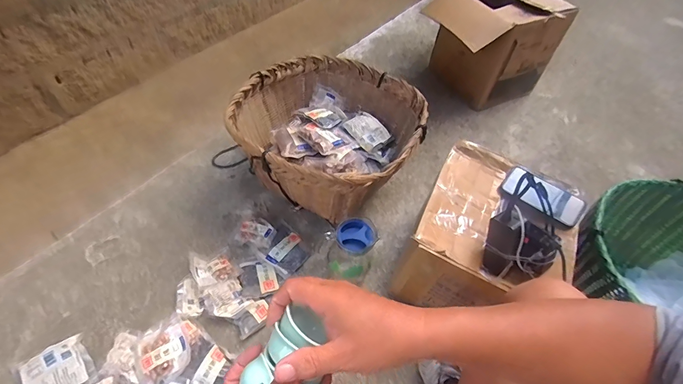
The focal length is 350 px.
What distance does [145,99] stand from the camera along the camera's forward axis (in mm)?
1970

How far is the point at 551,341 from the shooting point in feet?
1.034

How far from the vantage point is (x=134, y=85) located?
2.030 meters

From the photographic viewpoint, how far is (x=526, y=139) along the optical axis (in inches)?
53.71

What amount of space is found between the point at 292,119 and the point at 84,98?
1.414 meters

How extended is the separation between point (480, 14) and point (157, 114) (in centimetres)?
162.8

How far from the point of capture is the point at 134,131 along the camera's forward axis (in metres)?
1.822

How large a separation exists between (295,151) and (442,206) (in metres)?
0.448

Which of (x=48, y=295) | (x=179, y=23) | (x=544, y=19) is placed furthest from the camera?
(x=179, y=23)

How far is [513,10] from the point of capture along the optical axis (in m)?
1.291

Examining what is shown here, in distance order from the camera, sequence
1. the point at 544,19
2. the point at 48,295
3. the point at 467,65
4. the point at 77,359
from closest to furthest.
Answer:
1. the point at 77,359
2. the point at 48,295
3. the point at 544,19
4. the point at 467,65

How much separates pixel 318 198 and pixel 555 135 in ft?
3.545

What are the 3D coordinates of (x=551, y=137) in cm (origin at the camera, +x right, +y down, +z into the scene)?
(84.4, -21.9, 140.9)

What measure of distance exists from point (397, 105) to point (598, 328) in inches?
33.87

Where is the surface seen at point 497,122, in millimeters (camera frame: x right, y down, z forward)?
(615, -273, 1381)

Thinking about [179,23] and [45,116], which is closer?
[45,116]

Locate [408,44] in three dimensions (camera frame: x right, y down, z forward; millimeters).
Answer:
(318, -701, 1669)

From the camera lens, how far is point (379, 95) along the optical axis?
111.6cm

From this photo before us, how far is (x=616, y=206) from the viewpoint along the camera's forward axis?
92.8cm

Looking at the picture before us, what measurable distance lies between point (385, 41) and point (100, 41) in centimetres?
143.5

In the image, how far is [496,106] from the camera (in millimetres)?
1461

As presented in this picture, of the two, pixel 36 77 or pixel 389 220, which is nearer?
pixel 389 220

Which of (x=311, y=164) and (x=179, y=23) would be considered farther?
(x=179, y=23)
